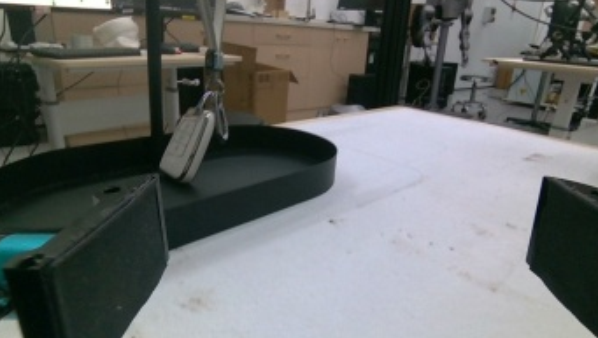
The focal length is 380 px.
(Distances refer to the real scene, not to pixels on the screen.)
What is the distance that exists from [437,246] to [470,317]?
2.86 inches

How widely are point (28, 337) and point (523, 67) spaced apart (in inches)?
86.10

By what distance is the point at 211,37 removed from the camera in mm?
331

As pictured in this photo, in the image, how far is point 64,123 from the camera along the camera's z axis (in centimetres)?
167.9

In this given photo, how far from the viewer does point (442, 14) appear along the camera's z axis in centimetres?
293.4

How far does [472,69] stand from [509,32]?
48.4 cm

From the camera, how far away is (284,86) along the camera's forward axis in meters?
2.39

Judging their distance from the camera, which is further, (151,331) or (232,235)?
(232,235)

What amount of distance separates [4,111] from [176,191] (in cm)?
245.4

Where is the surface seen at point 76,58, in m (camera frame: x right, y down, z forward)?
(-0.776, -0.385, 1.341)

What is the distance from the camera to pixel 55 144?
1.64m

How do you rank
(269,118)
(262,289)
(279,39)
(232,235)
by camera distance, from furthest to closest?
(279,39) > (269,118) > (232,235) > (262,289)

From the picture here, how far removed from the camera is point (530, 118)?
3762mm

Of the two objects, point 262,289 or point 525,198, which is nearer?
point 262,289

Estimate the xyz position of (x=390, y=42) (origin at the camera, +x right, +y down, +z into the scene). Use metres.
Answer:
(0.316, -0.436, 1.307)

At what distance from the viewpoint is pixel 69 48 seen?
1.48 m

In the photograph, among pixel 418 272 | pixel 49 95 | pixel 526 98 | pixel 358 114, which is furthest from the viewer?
pixel 526 98

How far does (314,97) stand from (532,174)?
2.89 meters

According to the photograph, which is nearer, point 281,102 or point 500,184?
point 500,184

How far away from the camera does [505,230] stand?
0.30 meters

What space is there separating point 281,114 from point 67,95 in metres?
1.20

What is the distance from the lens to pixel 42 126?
229.4 centimetres

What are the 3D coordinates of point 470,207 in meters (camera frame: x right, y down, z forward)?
(0.154, 0.034, 0.335)
